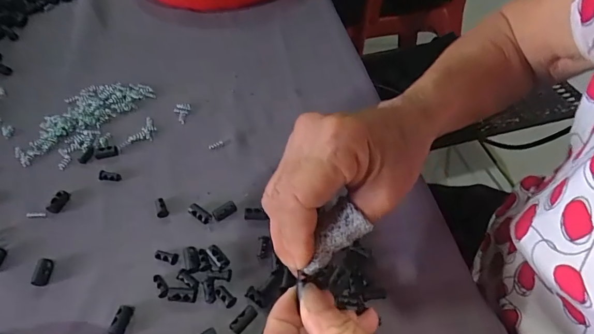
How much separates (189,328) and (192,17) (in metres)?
0.384

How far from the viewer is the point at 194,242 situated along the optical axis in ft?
1.002

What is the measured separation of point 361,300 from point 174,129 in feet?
0.759

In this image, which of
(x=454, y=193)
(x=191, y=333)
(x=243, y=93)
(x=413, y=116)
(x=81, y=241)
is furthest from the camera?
(x=454, y=193)

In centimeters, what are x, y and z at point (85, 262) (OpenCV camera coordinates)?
(-15.5, 7.0, 29.2)

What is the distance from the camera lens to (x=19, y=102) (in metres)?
0.405

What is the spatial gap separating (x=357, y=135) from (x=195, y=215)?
0.168 m

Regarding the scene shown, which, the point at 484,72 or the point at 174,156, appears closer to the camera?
the point at 484,72

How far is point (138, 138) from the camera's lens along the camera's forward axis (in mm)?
369

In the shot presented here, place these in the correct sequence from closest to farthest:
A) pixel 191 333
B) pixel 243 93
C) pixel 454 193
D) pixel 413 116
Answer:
1. pixel 413 116
2. pixel 191 333
3. pixel 243 93
4. pixel 454 193

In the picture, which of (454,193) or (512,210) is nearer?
(512,210)

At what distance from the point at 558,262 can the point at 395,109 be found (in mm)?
128

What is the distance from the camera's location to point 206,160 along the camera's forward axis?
0.357 m

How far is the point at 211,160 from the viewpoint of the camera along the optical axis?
14.12 inches

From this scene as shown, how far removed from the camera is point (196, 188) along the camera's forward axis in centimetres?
33.6

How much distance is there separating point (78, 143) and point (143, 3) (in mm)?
235

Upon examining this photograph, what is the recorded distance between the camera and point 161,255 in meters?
0.292

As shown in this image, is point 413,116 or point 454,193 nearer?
point 413,116

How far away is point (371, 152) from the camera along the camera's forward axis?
206mm

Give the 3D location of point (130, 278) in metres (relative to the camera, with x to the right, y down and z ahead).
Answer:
(-0.119, 0.080, 0.285)

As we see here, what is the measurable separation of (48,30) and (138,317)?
389mm

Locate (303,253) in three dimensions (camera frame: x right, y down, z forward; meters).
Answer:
(0.004, 0.045, 0.210)

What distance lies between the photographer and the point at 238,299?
276 millimetres
